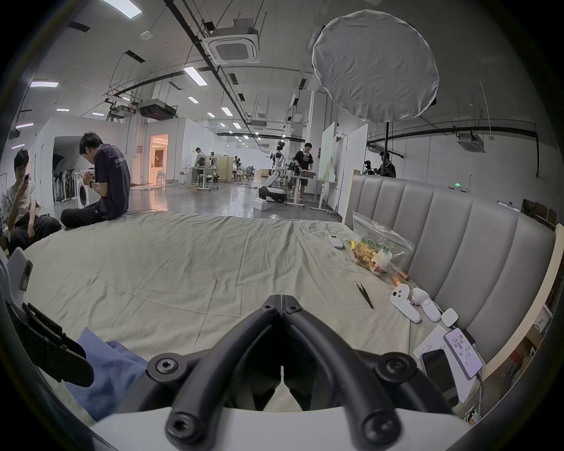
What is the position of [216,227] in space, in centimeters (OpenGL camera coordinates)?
(-32.8, -1.0, -79.2)

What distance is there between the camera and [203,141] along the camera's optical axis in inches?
239.10

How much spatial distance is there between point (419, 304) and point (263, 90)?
7.941 meters

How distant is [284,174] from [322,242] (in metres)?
3.495

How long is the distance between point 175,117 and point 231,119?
2565mm

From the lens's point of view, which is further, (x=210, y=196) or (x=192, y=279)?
(x=210, y=196)

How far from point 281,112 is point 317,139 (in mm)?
2639

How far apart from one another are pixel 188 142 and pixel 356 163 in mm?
6501

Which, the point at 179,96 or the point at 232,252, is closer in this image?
the point at 232,252

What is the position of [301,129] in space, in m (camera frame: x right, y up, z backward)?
(0.837, 4.118, -6.381)

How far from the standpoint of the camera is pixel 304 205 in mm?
3937

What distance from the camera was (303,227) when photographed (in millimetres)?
946

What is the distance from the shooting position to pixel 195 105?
5.463 m

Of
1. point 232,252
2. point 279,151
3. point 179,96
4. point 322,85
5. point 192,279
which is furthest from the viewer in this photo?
point 179,96

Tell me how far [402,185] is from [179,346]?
860mm

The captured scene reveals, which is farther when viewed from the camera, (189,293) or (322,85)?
(322,85)

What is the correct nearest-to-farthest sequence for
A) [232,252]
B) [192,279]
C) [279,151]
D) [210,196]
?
1. [192,279]
2. [232,252]
3. [279,151]
4. [210,196]

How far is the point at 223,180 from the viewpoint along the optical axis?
6.347 meters

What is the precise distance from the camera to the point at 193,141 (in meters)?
5.892

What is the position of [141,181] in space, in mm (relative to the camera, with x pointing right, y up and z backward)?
(-5996, 1881, -5268)

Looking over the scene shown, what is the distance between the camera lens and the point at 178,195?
3.989m

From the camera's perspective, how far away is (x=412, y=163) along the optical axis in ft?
18.160

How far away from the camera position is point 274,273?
1.610 feet
